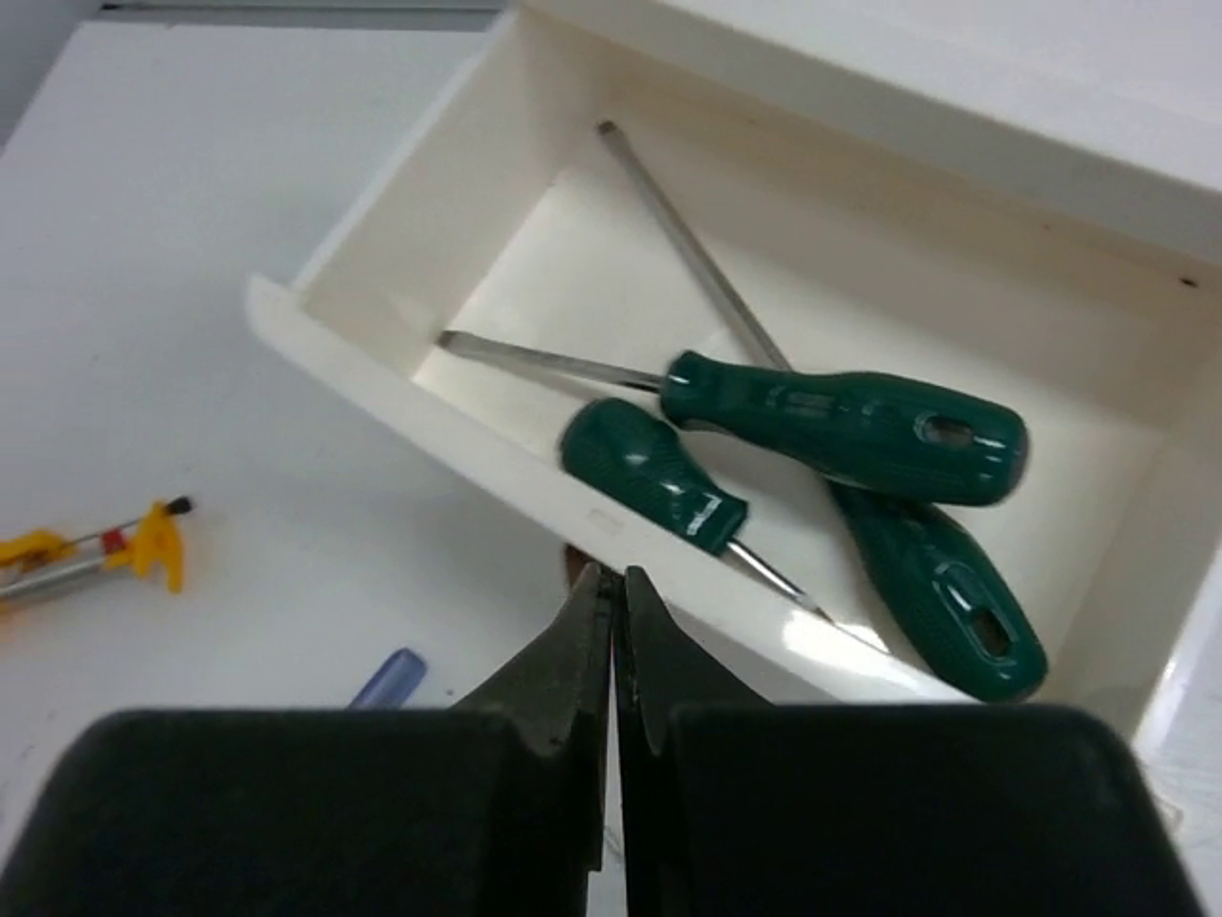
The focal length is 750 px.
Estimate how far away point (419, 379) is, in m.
0.270
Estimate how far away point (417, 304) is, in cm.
26.1
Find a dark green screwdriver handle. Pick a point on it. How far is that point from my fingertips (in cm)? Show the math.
Where the fingertips would meet: at (610, 581), depth: about 14.9 cm
Dark green screwdriver handle: at (875, 430), depth: about 18.9 cm
Forward = object depth - fingertip depth = 18.9 - 14.9 = 4.0 cm
Right of the fingertips: about 6.6 cm
Down from the fingertips: about -3.2 cm
Straight-line distance = sqrt(forward^2 + right^2 + down^2) = sqrt(4.0^2 + 6.6^2 + (-3.2)^2) = 8.4 cm
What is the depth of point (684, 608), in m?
0.168
